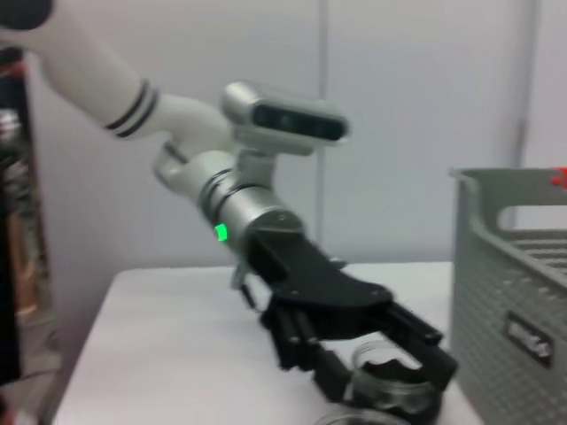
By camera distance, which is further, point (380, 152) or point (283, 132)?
point (380, 152)

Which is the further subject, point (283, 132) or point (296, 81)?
point (296, 81)

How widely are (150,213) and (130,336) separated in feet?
0.768

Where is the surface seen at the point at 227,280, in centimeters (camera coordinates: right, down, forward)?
(-8.7, 9.1, 75.3)

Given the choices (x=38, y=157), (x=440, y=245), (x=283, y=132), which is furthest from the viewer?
(x=440, y=245)

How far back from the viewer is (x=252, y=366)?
0.526 meters

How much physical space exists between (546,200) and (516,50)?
1.193 ft

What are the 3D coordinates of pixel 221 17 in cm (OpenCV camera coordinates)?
(-8.9, -26.4, 71.9)

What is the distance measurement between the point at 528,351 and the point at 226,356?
29.1 centimetres

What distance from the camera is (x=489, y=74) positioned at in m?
0.802

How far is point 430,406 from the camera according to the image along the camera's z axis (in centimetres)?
41.7

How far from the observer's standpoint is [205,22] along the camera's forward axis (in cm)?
71.8

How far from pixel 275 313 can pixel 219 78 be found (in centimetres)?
46.4

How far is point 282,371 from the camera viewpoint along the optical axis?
51.7cm

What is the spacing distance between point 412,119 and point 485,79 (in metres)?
0.124

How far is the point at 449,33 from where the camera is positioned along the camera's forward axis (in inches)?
30.56

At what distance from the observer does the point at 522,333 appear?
14.82 inches

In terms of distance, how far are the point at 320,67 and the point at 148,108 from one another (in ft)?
1.107

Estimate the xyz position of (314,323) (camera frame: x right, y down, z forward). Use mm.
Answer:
(17, 72, 359)

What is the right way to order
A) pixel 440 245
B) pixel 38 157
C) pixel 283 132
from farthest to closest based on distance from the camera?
1. pixel 440 245
2. pixel 38 157
3. pixel 283 132

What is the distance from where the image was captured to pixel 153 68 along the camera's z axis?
72.1 centimetres

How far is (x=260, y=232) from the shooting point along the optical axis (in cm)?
42.7
